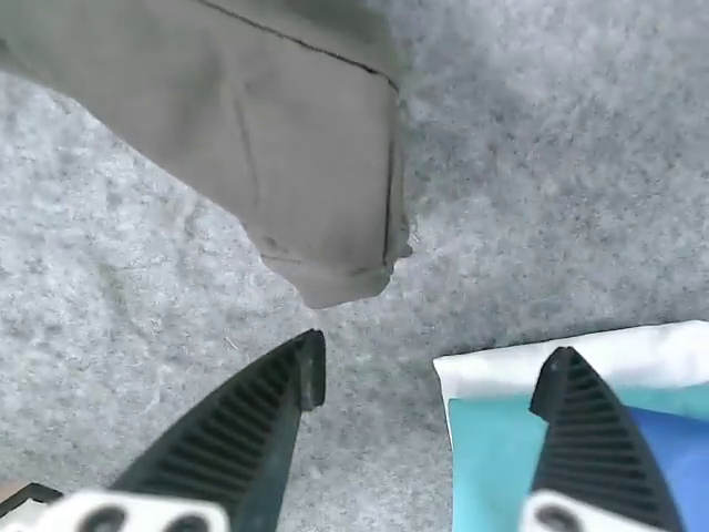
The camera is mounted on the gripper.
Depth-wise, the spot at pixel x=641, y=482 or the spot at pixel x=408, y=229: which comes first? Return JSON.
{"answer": "spot at pixel x=641, y=482"}
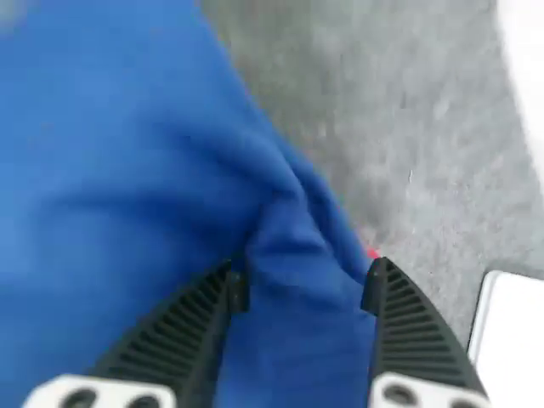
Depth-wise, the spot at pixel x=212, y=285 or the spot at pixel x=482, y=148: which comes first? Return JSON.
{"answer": "spot at pixel x=212, y=285"}
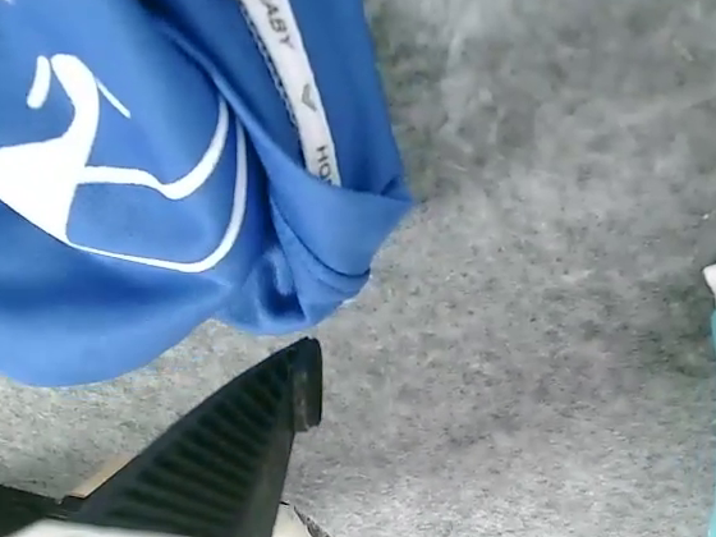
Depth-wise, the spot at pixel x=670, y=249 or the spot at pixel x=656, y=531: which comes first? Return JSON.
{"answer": "spot at pixel x=670, y=249"}
